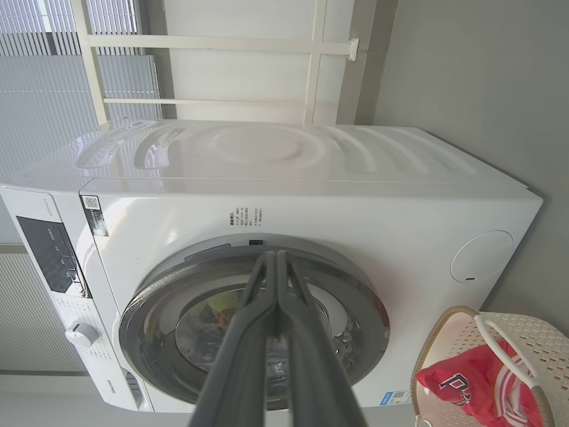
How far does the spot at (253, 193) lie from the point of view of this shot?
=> The spot at (253, 193) lies at roughly 39 cm from the camera.
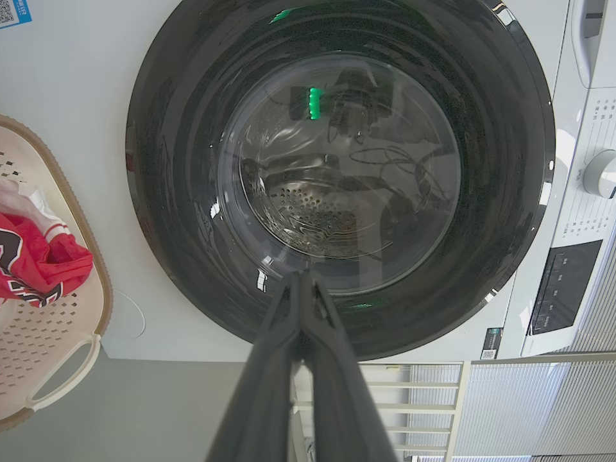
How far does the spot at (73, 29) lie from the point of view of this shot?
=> The spot at (73, 29) lies at roughly 31 cm from the camera.
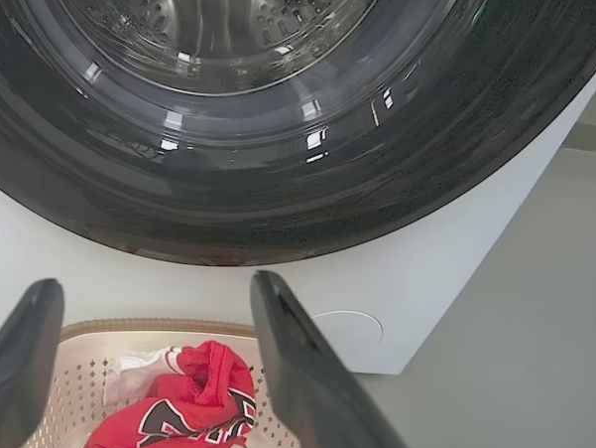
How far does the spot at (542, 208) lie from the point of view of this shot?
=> The spot at (542, 208) lies at roughly 104 cm from the camera.
